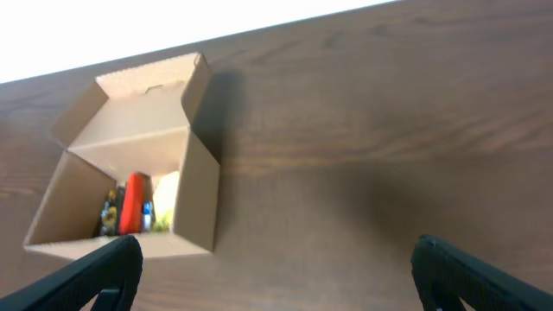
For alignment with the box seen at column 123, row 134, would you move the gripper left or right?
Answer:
left
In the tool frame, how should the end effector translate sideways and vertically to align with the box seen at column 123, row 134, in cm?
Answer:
20.5 to the left, 6.1 down
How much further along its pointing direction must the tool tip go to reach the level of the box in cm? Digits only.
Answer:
28.1
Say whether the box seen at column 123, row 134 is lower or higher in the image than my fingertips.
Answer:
higher
